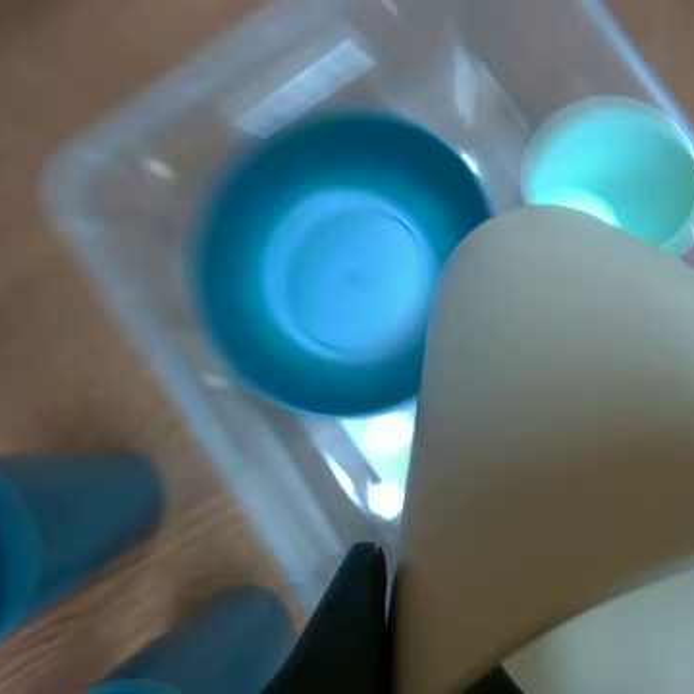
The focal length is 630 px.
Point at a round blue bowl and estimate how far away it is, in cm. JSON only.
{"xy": [340, 261], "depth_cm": 40.4}
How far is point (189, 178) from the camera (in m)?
0.45
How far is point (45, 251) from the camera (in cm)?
45.1
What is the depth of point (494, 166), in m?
0.44
